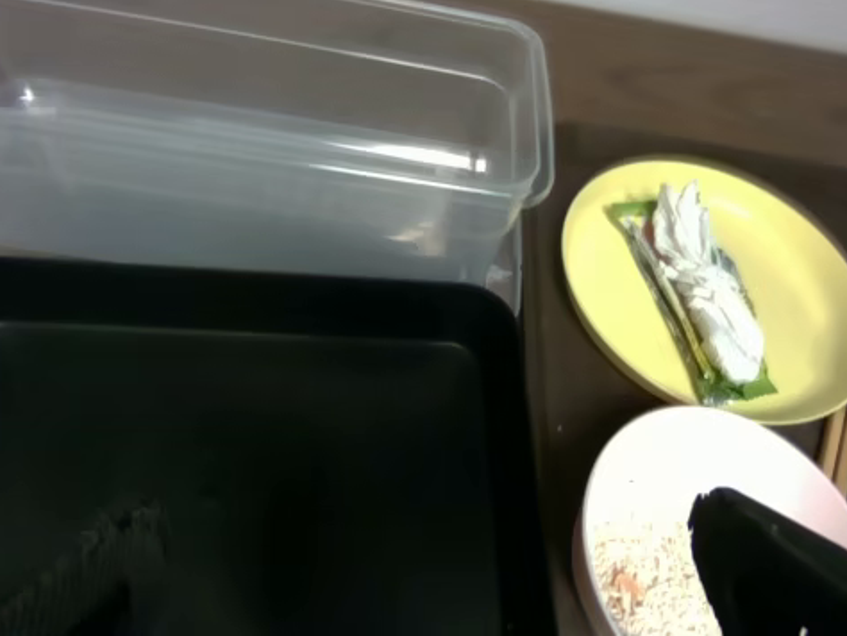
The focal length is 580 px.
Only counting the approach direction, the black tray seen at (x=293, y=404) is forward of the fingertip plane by 16 centimetres.
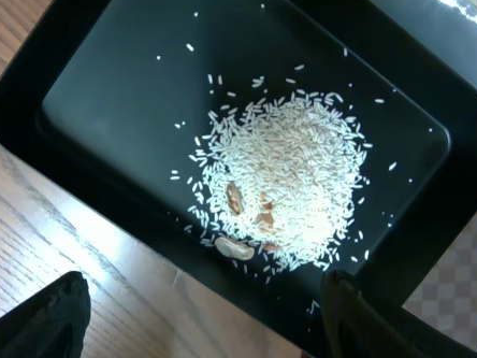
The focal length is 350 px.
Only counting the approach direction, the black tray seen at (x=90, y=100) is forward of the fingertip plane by 15 centimetres.
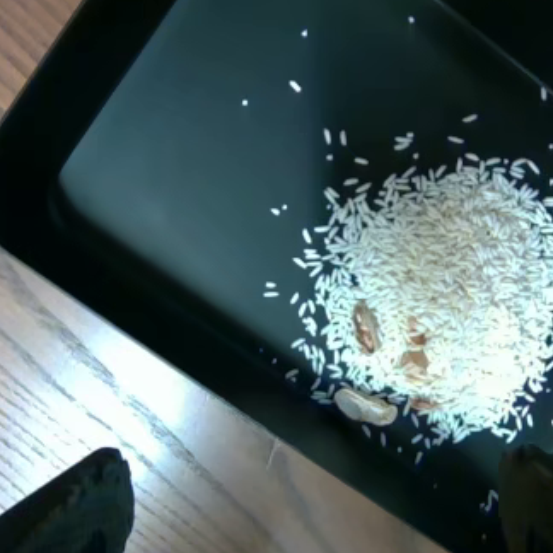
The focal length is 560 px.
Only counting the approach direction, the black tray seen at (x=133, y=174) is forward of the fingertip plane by 15 centimetres.
